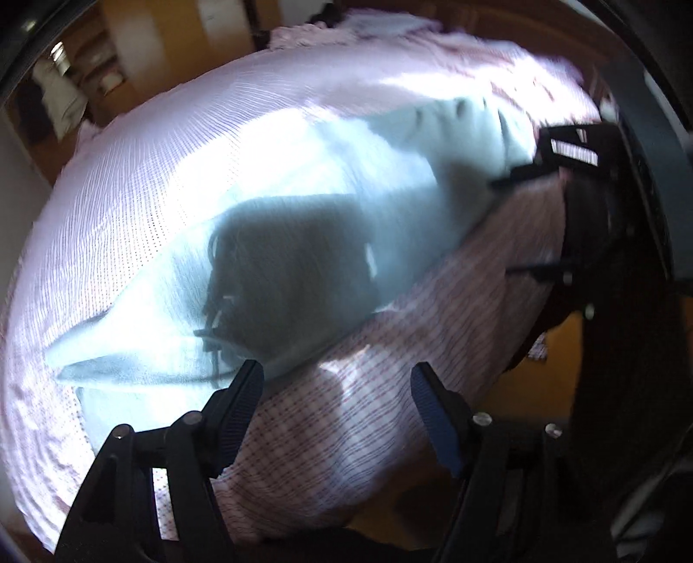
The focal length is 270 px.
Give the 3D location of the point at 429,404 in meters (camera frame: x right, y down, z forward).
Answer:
(0.033, 0.038, 0.083)

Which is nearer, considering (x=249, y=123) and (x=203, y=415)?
(x=203, y=415)

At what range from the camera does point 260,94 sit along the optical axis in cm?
45.5

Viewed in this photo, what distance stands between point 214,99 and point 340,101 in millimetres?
422

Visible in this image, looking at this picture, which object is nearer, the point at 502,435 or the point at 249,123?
the point at 502,435

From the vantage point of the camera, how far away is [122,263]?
237mm

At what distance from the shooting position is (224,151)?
12.52 inches

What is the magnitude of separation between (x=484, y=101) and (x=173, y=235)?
578mm

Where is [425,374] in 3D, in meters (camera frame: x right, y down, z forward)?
(0.034, 0.030, 0.093)

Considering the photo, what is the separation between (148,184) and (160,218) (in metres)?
0.128

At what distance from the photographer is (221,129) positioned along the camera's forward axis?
14.57 inches

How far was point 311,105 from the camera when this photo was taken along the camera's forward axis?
14.48 inches

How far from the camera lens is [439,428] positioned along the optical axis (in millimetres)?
72

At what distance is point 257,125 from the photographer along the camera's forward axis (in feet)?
1.146

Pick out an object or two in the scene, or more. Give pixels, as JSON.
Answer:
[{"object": "yellow-brown floor", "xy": [550, 389]}, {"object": "checked bedspread", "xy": [368, 411]}]

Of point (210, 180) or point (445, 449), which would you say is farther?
point (210, 180)

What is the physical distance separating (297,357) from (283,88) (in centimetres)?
58.7

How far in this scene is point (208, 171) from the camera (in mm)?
296
